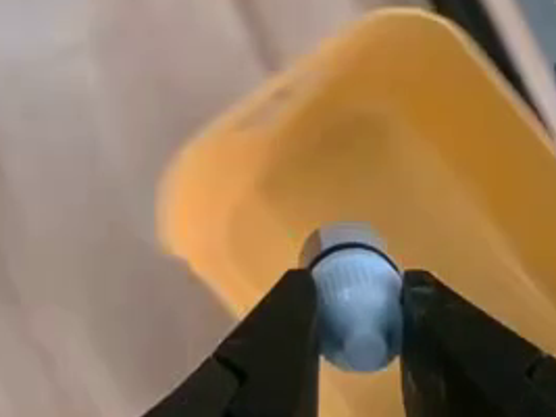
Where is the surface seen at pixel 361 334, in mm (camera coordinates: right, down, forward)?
(12, 18, 99)

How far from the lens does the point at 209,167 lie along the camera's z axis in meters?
0.277

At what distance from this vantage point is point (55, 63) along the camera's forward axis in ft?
1.107

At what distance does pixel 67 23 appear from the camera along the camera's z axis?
341 millimetres

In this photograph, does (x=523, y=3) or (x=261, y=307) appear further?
(x=523, y=3)

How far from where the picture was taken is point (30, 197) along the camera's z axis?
0.327m

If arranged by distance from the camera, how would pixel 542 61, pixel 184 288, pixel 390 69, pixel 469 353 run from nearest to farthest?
pixel 469 353
pixel 390 69
pixel 184 288
pixel 542 61

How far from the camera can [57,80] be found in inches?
13.23

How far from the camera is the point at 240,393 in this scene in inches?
2.64

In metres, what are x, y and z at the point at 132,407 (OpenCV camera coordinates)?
(-0.067, 0.091, 0.315)

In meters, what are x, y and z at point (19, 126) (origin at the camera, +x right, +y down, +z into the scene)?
(-0.126, -0.040, 0.332)

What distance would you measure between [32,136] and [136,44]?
69 mm

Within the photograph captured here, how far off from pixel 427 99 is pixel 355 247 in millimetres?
206

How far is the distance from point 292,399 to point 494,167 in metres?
0.257

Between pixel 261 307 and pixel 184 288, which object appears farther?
pixel 184 288

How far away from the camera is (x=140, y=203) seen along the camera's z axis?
329 millimetres

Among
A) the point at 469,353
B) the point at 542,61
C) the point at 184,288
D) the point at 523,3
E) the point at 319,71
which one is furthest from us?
the point at 523,3

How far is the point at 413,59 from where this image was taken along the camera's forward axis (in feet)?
0.955

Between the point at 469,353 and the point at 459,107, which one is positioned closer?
the point at 469,353

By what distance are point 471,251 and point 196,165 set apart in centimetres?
15.0

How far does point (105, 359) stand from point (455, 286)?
6.69 inches

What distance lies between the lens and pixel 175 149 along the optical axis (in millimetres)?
334

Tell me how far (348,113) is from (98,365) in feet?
0.553
